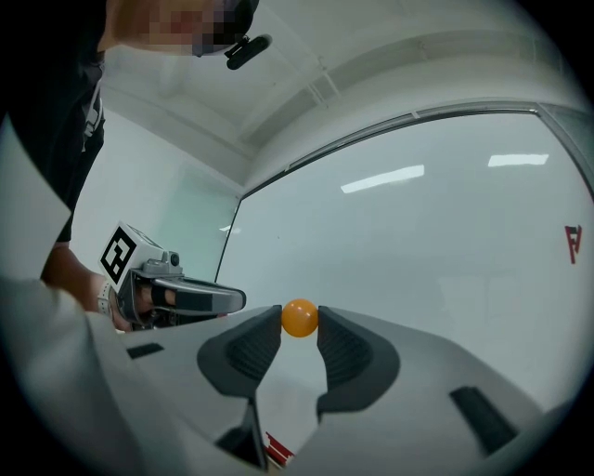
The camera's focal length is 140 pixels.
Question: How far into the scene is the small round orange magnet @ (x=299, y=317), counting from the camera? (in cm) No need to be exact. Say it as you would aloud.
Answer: Eleven centimetres.

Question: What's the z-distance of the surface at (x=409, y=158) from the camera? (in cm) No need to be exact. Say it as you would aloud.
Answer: Twenty-two centimetres.

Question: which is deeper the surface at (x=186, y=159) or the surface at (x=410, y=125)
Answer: The surface at (x=186, y=159).

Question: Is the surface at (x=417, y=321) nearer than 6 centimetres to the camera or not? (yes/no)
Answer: No.

